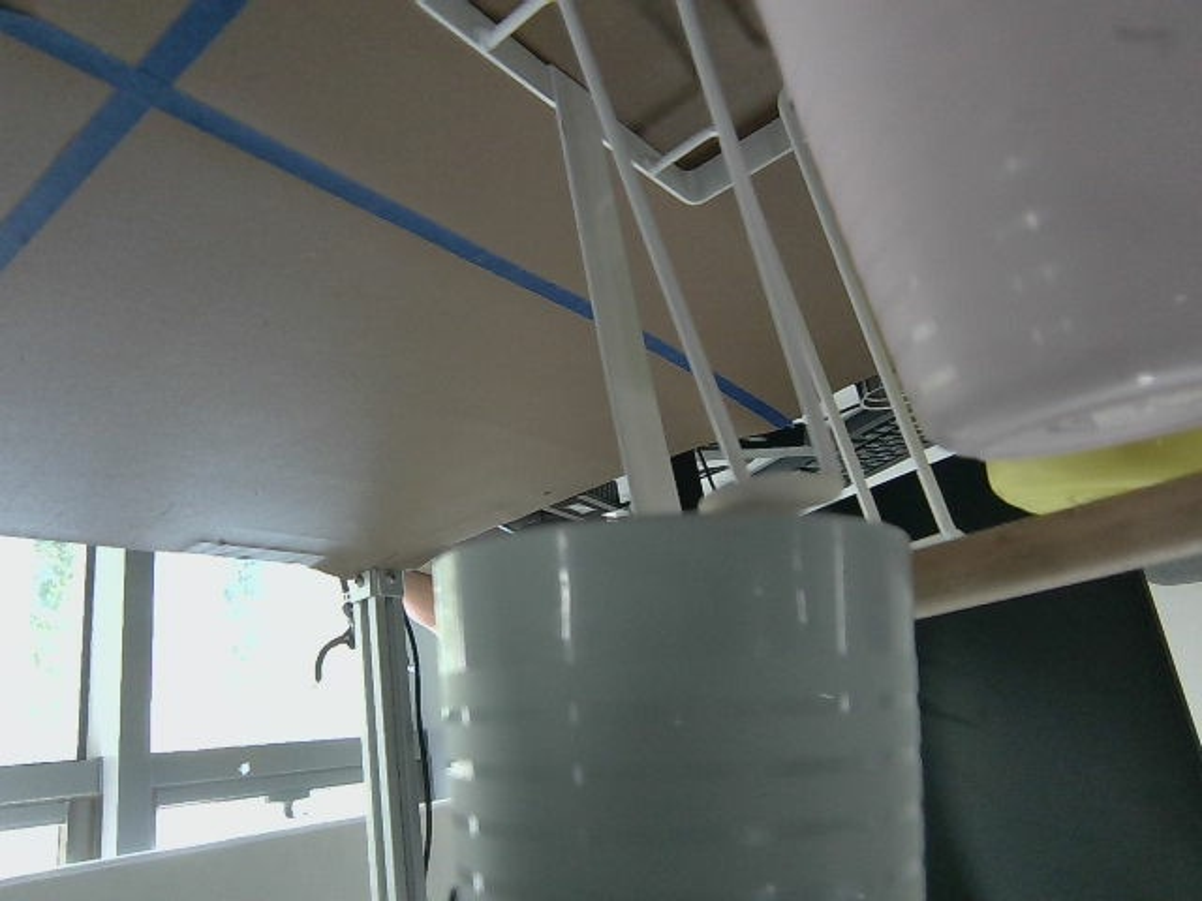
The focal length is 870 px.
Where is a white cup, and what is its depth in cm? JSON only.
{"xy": [682, 708], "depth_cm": 9.3}
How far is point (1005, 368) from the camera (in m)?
0.106
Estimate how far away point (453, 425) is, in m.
0.490
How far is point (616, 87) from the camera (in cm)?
26.8
